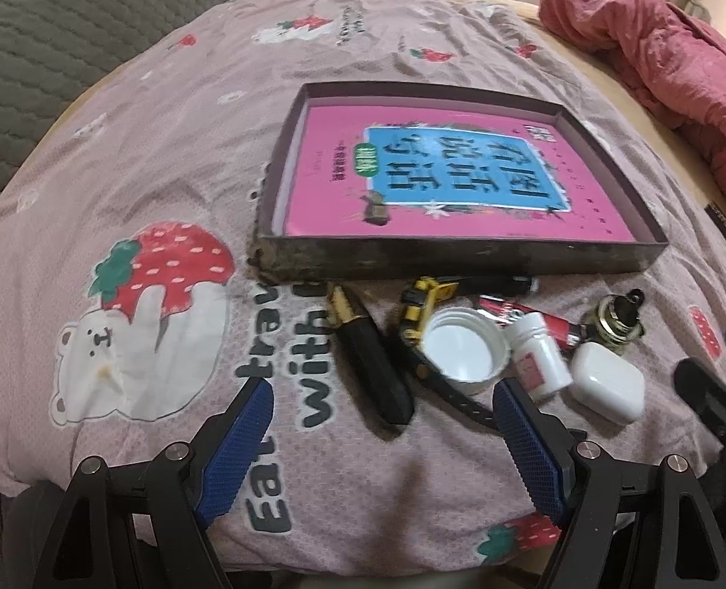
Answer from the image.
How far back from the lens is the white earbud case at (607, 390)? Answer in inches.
6.0 inches.
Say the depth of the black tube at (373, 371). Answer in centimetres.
16.5 centimetres.
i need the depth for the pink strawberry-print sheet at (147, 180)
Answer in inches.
9.8 inches.
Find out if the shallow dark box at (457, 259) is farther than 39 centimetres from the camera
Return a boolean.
False
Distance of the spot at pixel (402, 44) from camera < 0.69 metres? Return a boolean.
True
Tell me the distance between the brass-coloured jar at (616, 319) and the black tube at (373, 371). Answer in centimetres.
15.6 centimetres.
